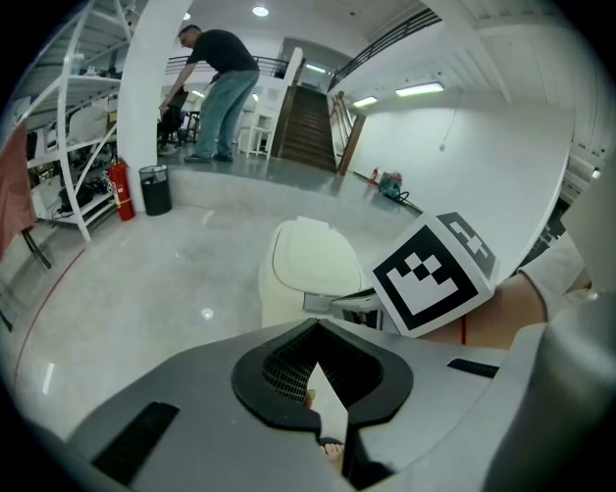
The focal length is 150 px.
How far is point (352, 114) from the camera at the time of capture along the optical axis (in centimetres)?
401.9

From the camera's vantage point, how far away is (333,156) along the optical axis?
9.605ft

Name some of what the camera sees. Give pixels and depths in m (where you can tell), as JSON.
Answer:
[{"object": "person", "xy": [217, 86]}, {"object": "bin", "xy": [310, 261], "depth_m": 0.298}]

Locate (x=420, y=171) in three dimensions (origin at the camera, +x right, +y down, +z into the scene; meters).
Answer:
(2.100, -1.427, 2.207)

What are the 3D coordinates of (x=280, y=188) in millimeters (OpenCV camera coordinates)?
(-216, -442, 1094)

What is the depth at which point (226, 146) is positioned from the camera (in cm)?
126.6

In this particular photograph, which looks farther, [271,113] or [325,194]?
[271,113]

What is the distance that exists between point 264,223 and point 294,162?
1873 mm

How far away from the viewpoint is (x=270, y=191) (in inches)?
43.05

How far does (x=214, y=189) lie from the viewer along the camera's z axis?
100.0 centimetres

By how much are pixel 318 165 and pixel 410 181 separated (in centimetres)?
186.2

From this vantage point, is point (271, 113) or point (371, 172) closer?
point (271, 113)

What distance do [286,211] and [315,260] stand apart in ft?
3.229

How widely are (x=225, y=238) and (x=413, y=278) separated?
97.0 cm

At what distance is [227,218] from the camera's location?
1.031 meters

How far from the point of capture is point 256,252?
84.5 cm

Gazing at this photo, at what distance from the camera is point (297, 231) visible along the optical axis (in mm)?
377

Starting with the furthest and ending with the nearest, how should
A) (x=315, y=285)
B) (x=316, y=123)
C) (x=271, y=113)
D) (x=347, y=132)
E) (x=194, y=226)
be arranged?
(x=316, y=123)
(x=347, y=132)
(x=271, y=113)
(x=194, y=226)
(x=315, y=285)
